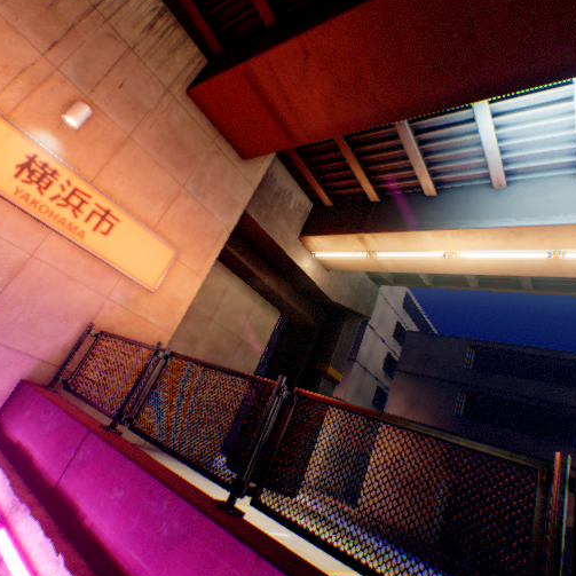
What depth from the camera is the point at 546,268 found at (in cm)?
871

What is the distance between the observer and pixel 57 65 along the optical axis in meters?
6.79

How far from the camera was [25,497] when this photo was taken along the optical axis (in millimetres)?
4466

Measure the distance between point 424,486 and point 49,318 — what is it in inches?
823

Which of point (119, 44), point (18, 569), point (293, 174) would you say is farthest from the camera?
point (293, 174)

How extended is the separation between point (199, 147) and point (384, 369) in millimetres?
28179

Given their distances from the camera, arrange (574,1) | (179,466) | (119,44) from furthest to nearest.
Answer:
(179,466) > (119,44) > (574,1)

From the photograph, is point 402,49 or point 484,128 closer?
point 402,49

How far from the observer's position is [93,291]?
748 centimetres

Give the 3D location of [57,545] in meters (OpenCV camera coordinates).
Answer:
(-2.14, 2.41, 3.70)

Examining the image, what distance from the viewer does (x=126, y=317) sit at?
314 inches

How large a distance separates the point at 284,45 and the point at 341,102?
144cm

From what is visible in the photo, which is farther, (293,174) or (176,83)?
(293,174)

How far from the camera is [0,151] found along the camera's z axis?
624 centimetres

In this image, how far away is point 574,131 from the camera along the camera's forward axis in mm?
7009

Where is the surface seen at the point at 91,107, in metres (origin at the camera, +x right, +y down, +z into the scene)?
(-3.74, -3.48, 7.22)

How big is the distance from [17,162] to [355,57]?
596cm

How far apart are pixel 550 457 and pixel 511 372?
5160 millimetres

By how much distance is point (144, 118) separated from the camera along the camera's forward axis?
7.98 m

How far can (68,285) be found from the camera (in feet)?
23.5

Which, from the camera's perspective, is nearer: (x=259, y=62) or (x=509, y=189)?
(x=259, y=62)

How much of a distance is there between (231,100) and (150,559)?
322 inches

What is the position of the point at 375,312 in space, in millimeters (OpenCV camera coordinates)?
(7031, 1864, 28788)
